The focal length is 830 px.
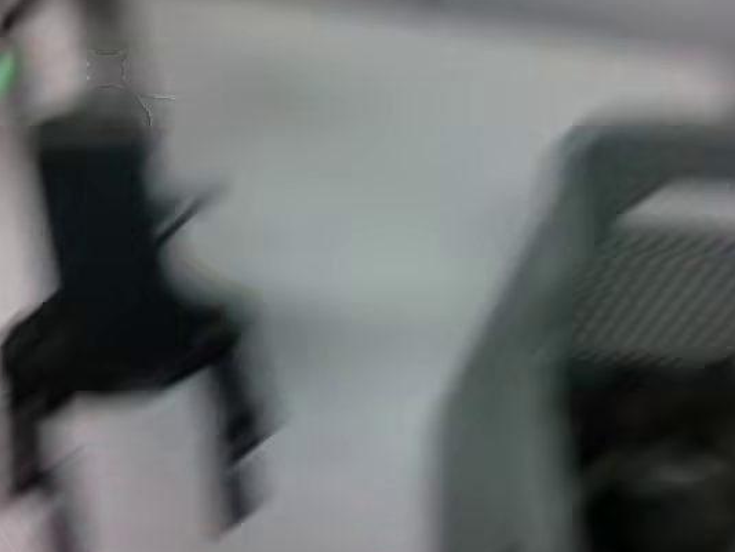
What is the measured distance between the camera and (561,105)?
646 mm

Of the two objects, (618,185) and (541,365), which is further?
(618,185)

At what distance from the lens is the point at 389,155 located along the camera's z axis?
58.2cm

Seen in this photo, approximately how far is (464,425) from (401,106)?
273 millimetres

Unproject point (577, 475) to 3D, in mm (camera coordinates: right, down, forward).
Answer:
(111, 106, 446)

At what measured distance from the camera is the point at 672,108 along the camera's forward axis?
668 millimetres

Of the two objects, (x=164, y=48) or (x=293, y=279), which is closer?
(x=293, y=279)

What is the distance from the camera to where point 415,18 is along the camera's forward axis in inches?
26.35

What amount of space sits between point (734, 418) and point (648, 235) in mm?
123

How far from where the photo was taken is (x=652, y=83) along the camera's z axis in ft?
2.233

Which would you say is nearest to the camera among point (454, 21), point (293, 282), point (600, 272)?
point (600, 272)

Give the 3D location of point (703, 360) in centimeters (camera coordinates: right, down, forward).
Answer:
(19.5, 4.9, 49.0)

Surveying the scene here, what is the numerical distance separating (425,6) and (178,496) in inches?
18.48

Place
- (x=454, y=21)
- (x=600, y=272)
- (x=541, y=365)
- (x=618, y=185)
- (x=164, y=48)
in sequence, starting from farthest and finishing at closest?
1. (x=454, y=21)
2. (x=164, y=48)
3. (x=600, y=272)
4. (x=618, y=185)
5. (x=541, y=365)

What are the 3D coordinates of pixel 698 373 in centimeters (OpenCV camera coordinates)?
(18.9, 5.6, 48.2)

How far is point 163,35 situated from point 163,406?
294mm

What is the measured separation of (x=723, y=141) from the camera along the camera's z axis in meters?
0.370

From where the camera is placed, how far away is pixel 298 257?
518 mm

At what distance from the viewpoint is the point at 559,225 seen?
1.068 feet

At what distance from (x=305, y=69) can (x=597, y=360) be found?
0.298 metres

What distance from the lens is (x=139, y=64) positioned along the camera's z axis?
1.922ft

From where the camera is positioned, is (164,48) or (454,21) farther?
(454,21)

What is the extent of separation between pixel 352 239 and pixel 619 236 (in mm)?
179
